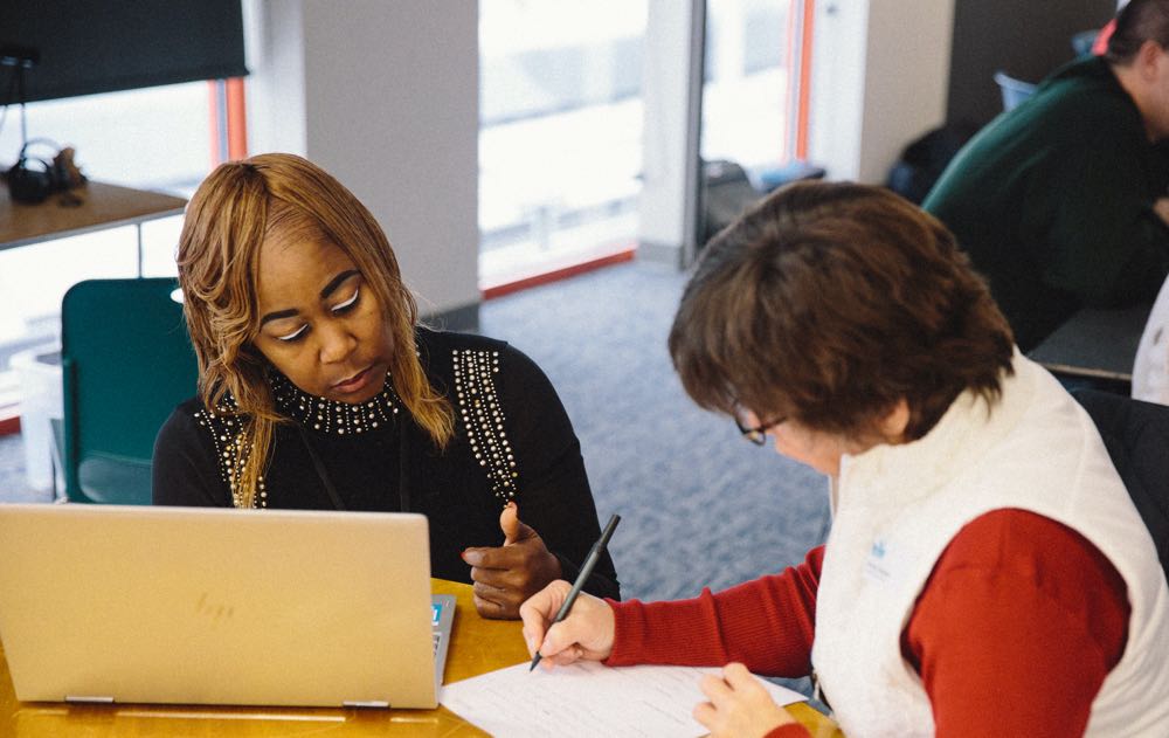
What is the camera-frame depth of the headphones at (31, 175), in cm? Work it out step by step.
Edge pixels: (0, 175), (68, 176)
Actual span across the view ≈ 16.3 cm
Apparent span = sqrt((68 - 0)^2 + (176 - 175)^2) = 68 px
Focal length ≈ 1350 px
Depth = focal length * actual span / apparent span = 1350 * 16.3 / 68 = 323.6 cm
